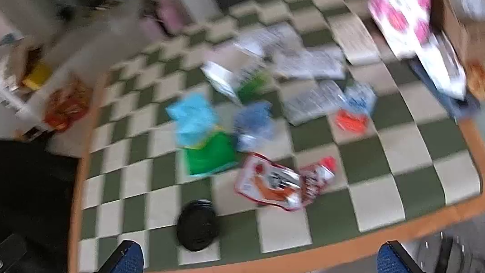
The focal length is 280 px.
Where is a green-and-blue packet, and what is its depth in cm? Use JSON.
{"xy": [204, 136], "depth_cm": 50.1}
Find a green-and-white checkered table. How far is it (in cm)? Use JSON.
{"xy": [376, 190], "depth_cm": 41.1}
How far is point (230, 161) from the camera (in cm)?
49.5
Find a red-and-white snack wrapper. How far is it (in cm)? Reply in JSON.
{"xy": [276, 186], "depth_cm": 45.5}
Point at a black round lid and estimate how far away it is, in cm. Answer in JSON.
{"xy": [198, 225], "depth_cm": 46.6}
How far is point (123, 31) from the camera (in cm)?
249.8
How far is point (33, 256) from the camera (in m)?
0.74
